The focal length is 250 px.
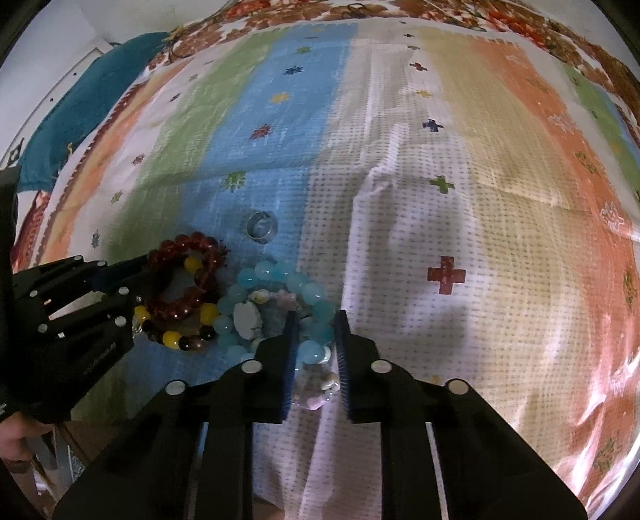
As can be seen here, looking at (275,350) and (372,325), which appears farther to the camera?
(372,325)

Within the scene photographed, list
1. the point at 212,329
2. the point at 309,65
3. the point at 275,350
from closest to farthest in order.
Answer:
the point at 275,350 → the point at 212,329 → the point at 309,65

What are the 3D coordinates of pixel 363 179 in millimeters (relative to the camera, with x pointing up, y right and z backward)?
(49, 27, -147)

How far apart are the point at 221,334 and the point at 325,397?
0.229 feet

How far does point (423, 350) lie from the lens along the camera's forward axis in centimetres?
10.7

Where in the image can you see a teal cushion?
[84,100]

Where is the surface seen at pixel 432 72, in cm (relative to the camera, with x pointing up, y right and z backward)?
(19.6, 11.8, -18.8)

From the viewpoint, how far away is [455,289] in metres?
0.11

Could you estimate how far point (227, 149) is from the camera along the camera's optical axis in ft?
0.64

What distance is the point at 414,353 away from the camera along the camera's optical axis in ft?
0.35

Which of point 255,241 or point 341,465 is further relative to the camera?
point 255,241

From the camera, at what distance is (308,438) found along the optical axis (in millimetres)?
102

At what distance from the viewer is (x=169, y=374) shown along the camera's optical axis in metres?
0.13

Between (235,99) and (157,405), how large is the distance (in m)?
0.29

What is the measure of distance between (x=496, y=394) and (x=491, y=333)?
0.03m

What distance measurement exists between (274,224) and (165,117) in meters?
0.28

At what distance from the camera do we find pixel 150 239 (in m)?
0.18

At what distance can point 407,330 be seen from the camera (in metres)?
0.11
